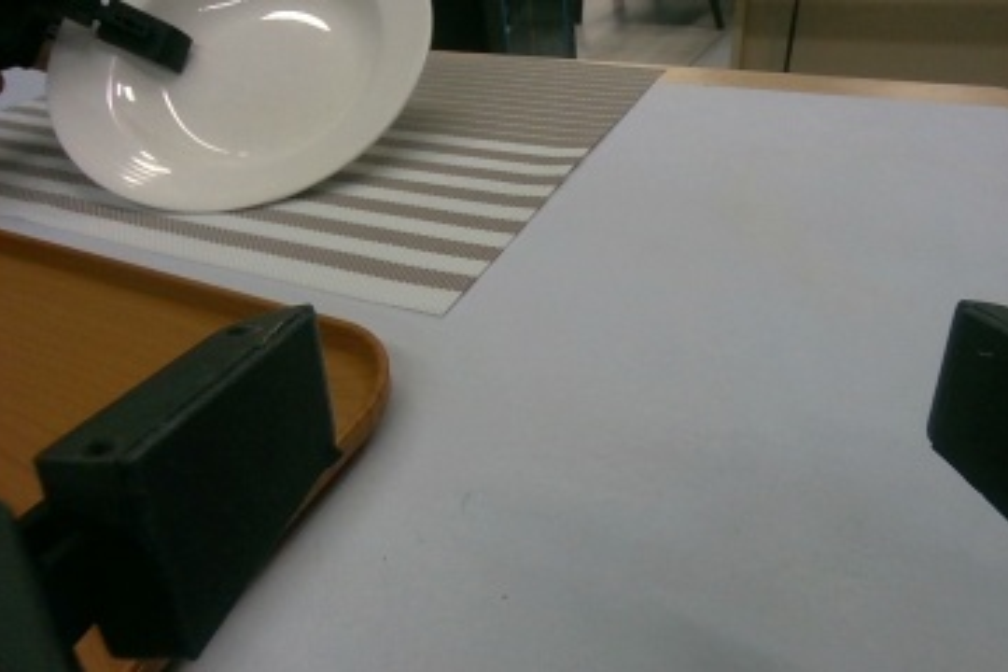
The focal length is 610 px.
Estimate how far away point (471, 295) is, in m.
0.235
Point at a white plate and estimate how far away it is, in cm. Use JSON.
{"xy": [211, 138], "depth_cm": 33.2}
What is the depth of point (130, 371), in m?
0.207
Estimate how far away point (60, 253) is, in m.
0.257
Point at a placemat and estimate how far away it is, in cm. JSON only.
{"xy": [396, 231], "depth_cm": 27.7}
